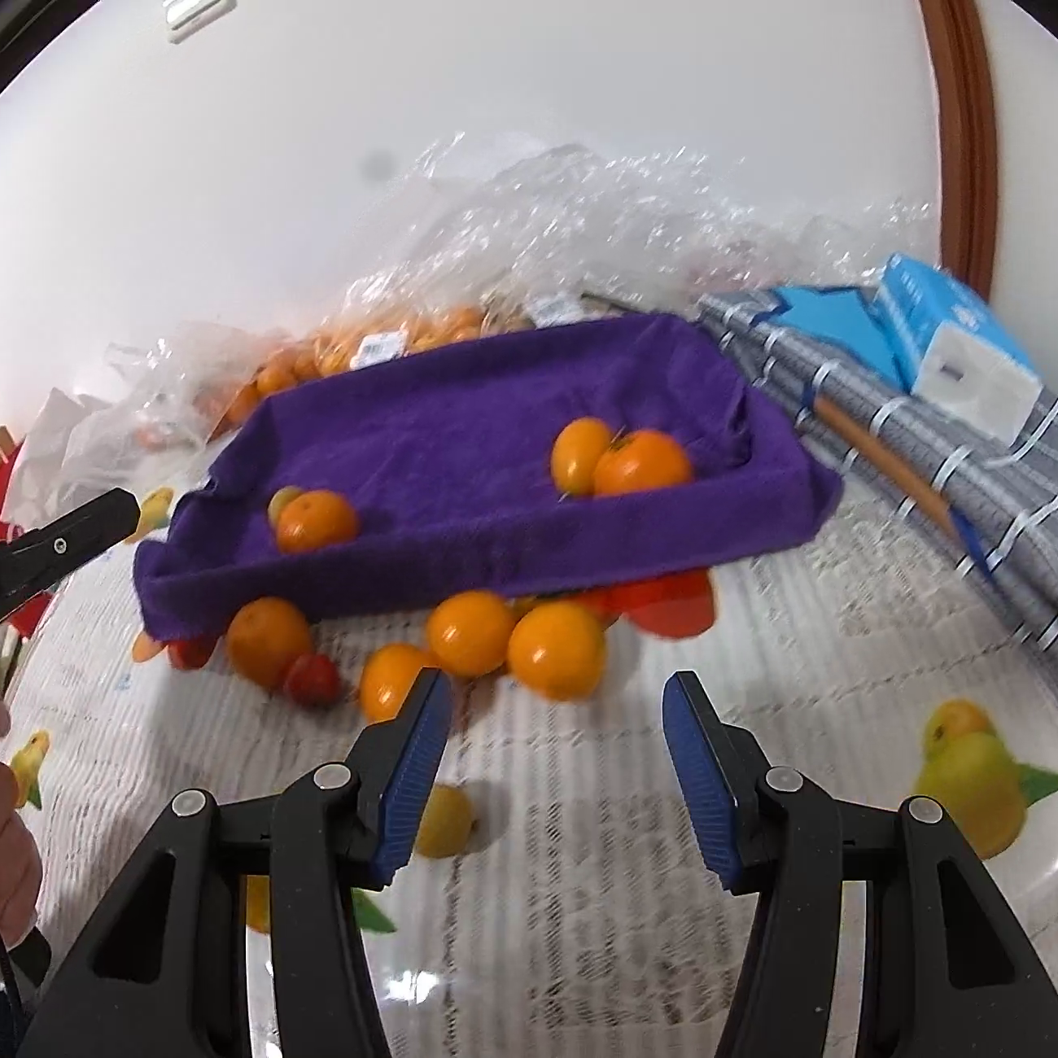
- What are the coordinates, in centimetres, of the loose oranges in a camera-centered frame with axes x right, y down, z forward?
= (0.0, 3.0, 16.0)
